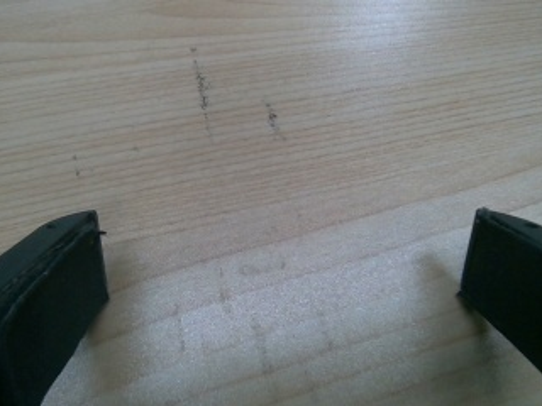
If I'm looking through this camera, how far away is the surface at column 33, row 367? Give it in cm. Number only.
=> 5.8
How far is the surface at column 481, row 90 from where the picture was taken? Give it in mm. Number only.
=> 132
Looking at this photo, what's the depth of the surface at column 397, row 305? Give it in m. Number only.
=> 0.097
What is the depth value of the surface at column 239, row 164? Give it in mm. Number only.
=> 113
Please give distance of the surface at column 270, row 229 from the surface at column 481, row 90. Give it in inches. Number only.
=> 3.6
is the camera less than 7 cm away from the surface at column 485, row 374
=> No
